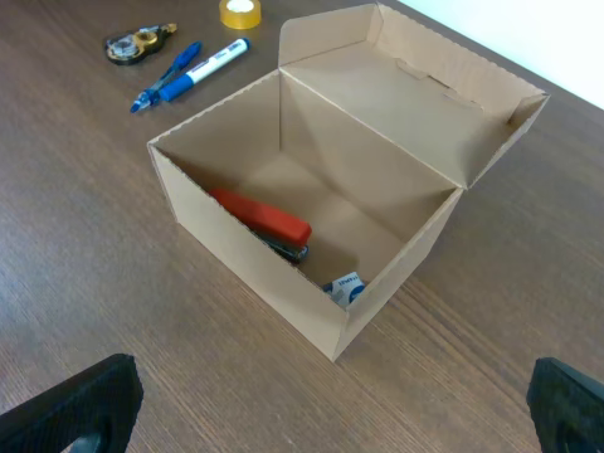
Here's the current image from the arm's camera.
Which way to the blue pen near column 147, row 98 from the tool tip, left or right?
left
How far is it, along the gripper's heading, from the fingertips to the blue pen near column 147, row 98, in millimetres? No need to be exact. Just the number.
396
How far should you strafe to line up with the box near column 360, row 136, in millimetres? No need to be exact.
right by 19
